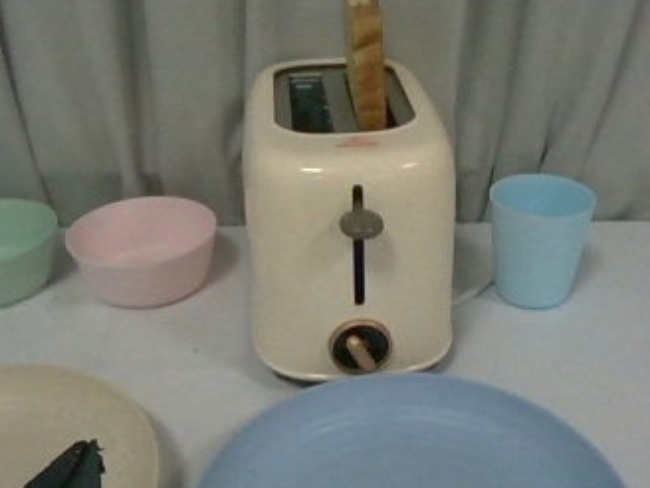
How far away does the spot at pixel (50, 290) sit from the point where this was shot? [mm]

about 647 mm

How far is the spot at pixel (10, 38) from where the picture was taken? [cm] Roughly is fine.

about 64 cm

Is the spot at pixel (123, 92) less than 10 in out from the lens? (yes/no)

no

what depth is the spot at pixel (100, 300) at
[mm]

about 633 mm

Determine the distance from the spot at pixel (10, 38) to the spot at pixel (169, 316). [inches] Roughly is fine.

about 10 in

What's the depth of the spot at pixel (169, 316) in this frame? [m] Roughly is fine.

about 0.61 m

